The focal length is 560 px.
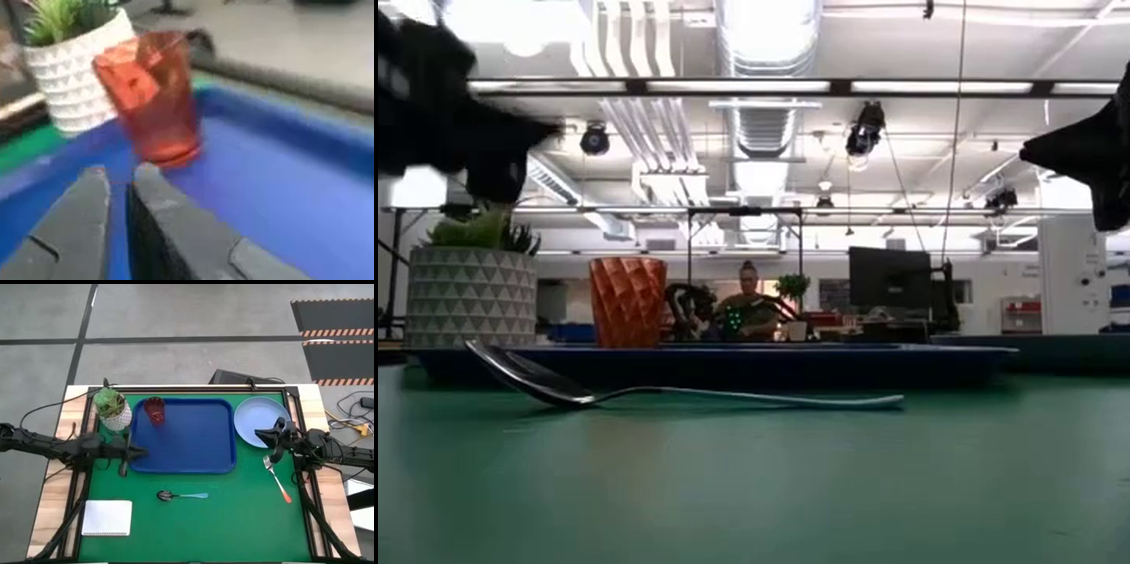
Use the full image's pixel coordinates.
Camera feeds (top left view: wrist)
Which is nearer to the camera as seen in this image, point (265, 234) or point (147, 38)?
point (265, 234)

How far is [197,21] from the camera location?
14.126ft

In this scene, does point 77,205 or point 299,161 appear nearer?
point 77,205

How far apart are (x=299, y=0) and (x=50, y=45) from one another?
10.971 ft

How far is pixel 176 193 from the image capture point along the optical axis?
0.090 m

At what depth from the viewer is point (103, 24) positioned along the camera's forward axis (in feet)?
2.026

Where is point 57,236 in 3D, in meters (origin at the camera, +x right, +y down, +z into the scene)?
(-0.017, 0.013, 0.074)

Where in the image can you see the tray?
(116, 190)

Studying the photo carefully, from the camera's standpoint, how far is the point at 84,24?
2.026 ft

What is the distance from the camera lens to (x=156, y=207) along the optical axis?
0.086 meters

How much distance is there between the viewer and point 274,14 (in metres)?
3.883

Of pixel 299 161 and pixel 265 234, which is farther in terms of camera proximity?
pixel 299 161

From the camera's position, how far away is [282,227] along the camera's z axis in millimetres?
405

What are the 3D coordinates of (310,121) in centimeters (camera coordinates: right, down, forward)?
(9.9, -1.6, 48.8)

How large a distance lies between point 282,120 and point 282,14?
343.9cm

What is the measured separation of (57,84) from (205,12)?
3.950m

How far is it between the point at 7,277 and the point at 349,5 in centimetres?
370.3

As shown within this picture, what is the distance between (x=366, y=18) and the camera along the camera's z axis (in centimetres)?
326.4
